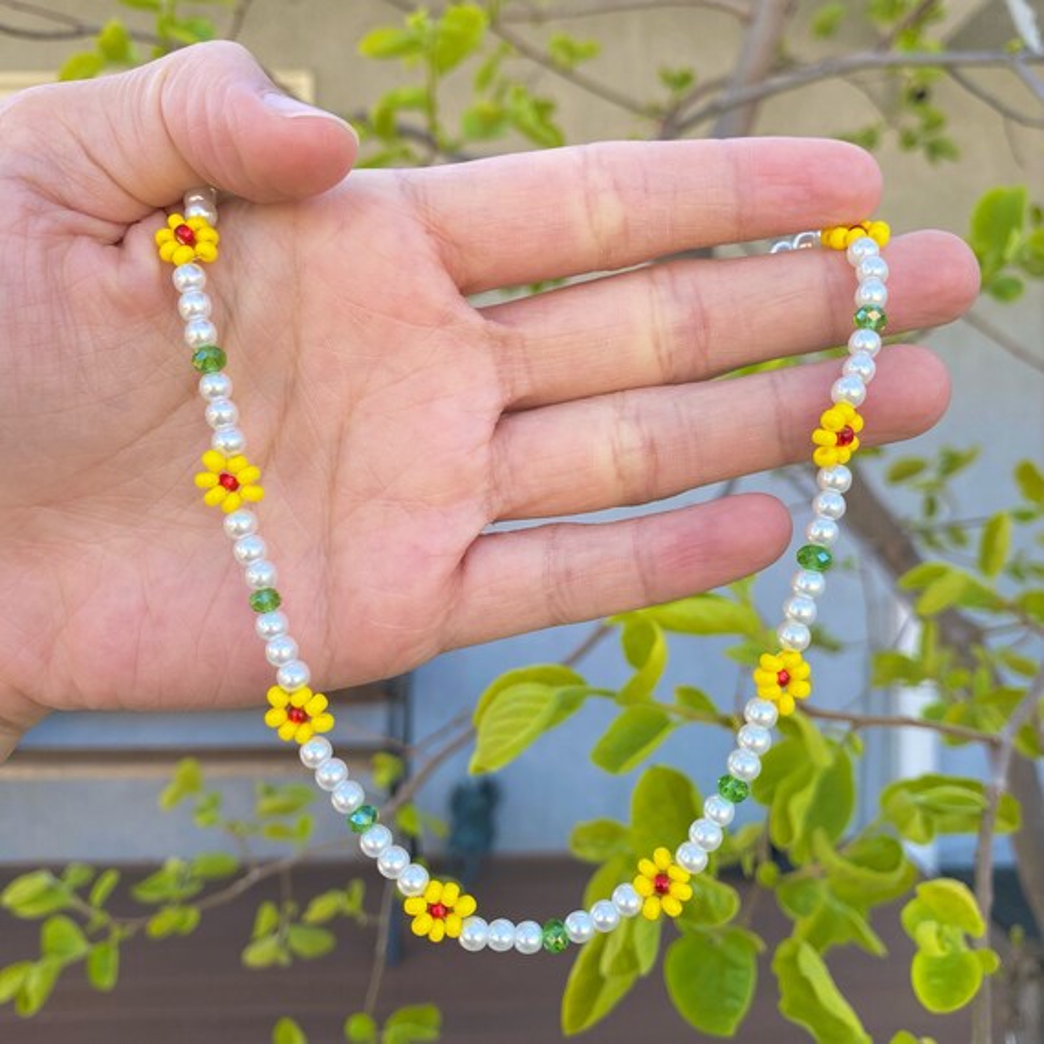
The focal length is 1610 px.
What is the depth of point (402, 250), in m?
0.287
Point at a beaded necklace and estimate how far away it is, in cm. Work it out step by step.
Position in the image: (315, 715)
Endpoints: (206, 500), (810, 687)
Size in the image = √((810 − 206)² + (687 − 500)²) = 632 px
Real size ≈ 11.3 cm
Depth = focal length × real size ÷ size in the image = 1610 × 11.3 ÷ 632 = 28.8 cm
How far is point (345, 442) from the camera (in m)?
0.299
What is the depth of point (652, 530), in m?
0.296
